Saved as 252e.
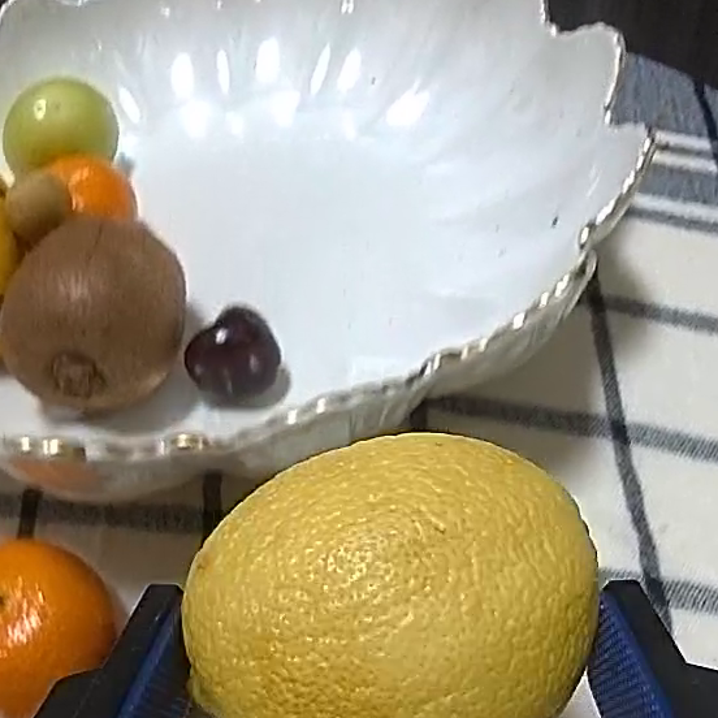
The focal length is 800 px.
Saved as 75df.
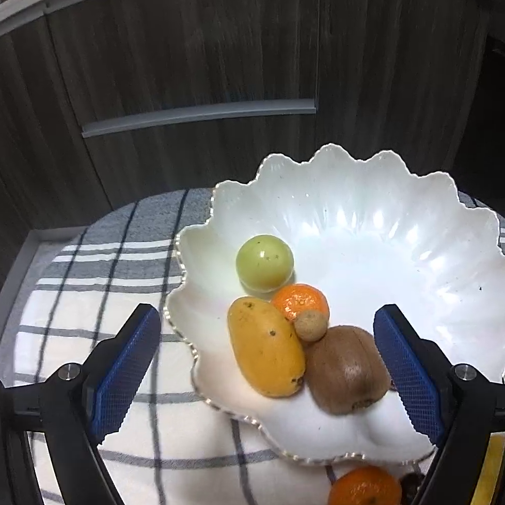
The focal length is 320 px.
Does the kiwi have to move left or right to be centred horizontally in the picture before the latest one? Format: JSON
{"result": "right"}

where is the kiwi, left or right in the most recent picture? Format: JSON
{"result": "right"}

